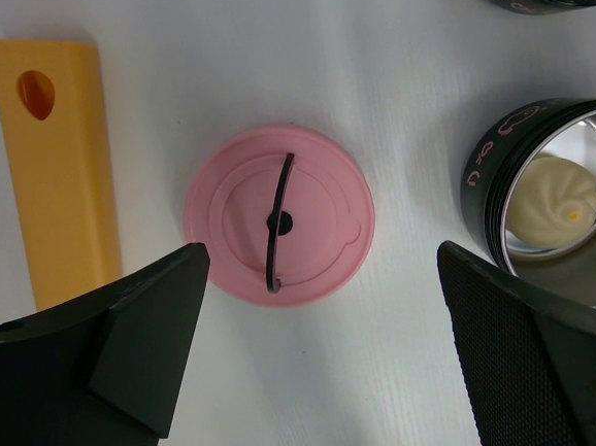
(1) To reach the flat orange bar, which way would the pale round ball need to slide across the image, right or left?
Options: right | left
Solution: left
(2) Does a forward translation of 16 centimeters carry the gripper's fingertips past the point level with the pink lid?
Options: No | Yes
Solution: Yes
(3) Horizontal direction for moving the flat orange bar to the pink lid? (left/right)
Options: left | right
Solution: right
